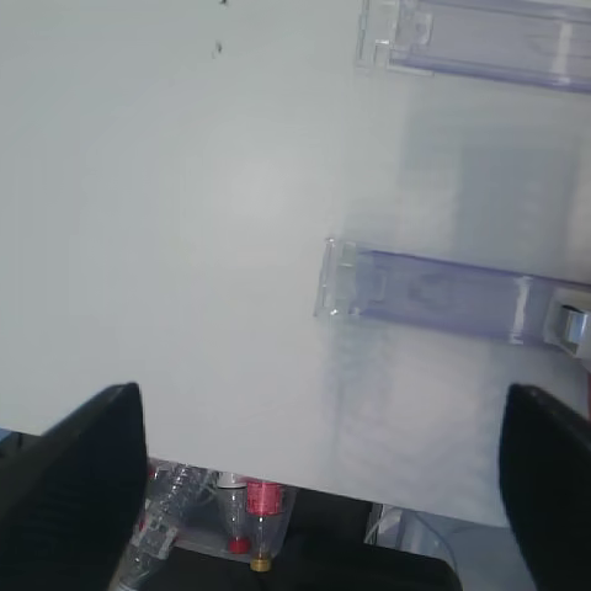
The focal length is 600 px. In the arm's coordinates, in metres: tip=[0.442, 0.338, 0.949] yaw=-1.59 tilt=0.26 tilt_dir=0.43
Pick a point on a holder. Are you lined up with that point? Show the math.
Holder: pixel (453, 296)
Where the gripper would land: (356, 277)
Error right in the image ~ 0.045 m
Error up in the image ~ -0.008 m
Image right, in the arm's axes = (cos(yaw), sin(yaw)) = (cos(-1.59), sin(-1.59)) = (-0.019, -1.000)
Image up, in the arm's axes = (-sin(yaw), cos(yaw)) = (1.000, -0.019)
Move = error right * image right + error up * image up = 0.045 * (-0.019, -1.000) + (-0.008) * (1.000, -0.019) = (-0.009, -0.045) m
New position = tip + move = (0.442, 0.338) + (-0.009, -0.045) = (0.433, 0.293) m
Length of the move = sqrt((-0.009)**2 + (-0.045)**2) = 0.046 m
Lined up (within 0.02 m)? 0.046 >= 0.02, so no
